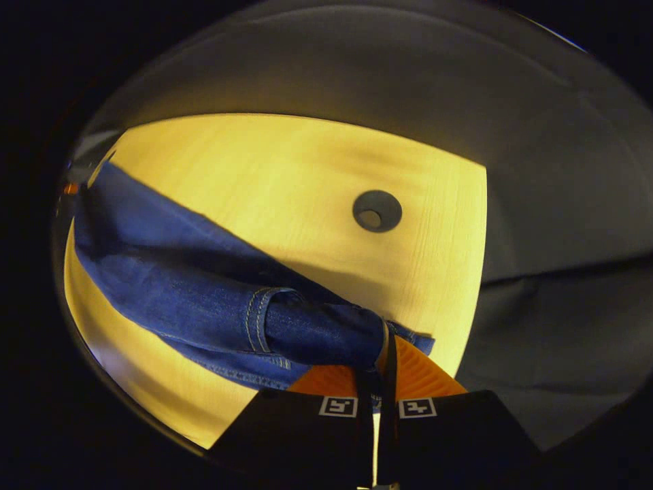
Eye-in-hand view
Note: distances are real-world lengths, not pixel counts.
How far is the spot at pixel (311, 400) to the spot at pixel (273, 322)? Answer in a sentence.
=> The 3D distance between the spot at pixel (311, 400) and the spot at pixel (273, 322) comes to 5.4 cm.
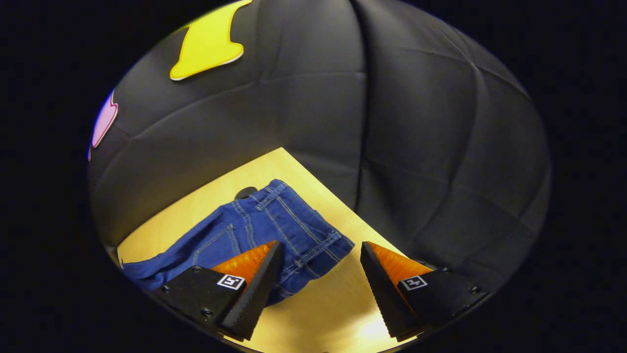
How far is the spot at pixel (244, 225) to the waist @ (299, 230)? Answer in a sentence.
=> The 3D distance between the spot at pixel (244, 225) and the waist @ (299, 230) comes to 8.0 cm.
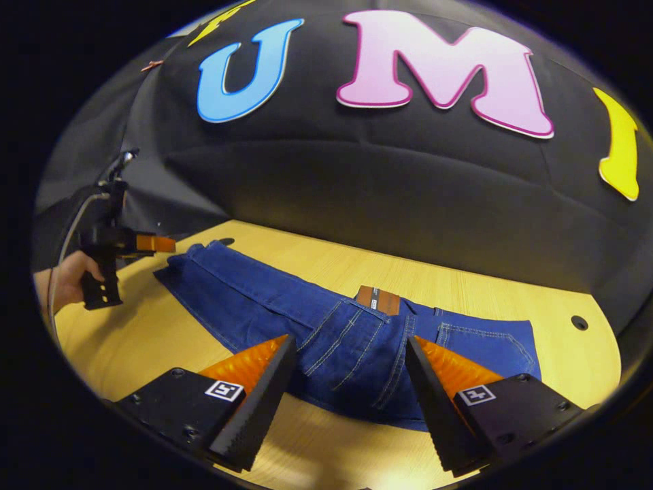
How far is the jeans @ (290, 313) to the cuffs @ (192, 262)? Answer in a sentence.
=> The 3D distance between the jeans @ (290, 313) and the cuffs @ (192, 262) comes to 28.3 cm.
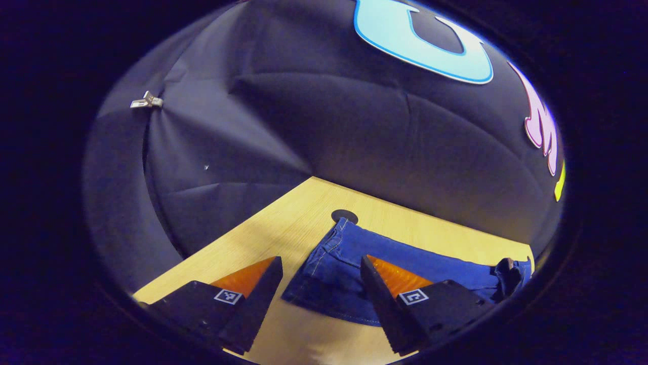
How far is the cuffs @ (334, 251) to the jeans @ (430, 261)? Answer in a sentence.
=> The 3D distance between the cuffs @ (334, 251) and the jeans @ (430, 261) comes to 17.5 cm.
